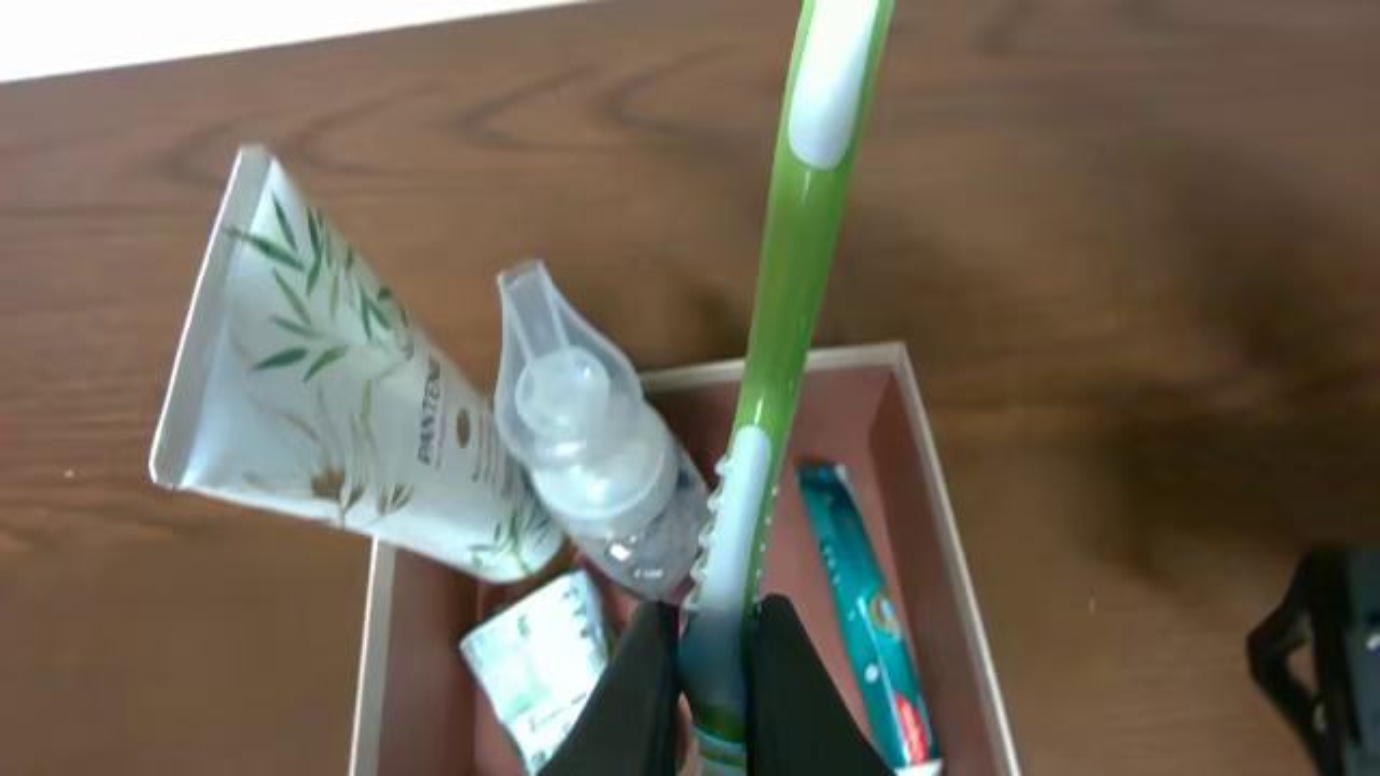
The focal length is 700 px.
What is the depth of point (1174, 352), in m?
0.332
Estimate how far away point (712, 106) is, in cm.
42.3
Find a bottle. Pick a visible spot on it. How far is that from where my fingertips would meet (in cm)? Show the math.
Where the fingertips would meet: at (688, 637), depth ≈ 9.5 cm
Bottle: at (615, 475), depth ≈ 19.4 cm
Ahead = object depth − fingertip depth = 19.4 − 9.5 = 9.9 cm
Right of the fingertips ≈ -2.1 cm
Down from the fingertips ≈ -1.0 cm
Straight-line distance = √(ahead² + right² + down²) = √(9.9² + (-2.1)² + (-1.0)²) = 10.2 cm
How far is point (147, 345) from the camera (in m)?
0.389
